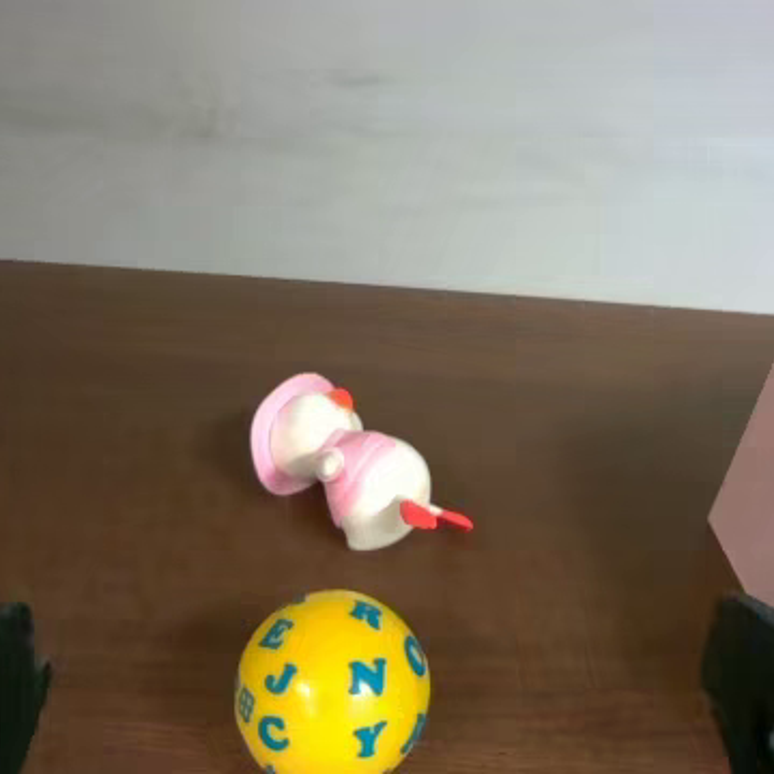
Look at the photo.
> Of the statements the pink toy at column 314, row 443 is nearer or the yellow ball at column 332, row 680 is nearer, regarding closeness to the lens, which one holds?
The yellow ball is nearer
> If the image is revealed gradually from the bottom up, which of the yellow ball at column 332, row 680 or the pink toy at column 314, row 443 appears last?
The pink toy
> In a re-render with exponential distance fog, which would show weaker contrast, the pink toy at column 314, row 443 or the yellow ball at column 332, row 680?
The pink toy
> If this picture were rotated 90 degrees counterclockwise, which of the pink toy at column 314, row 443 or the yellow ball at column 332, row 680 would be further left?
The pink toy
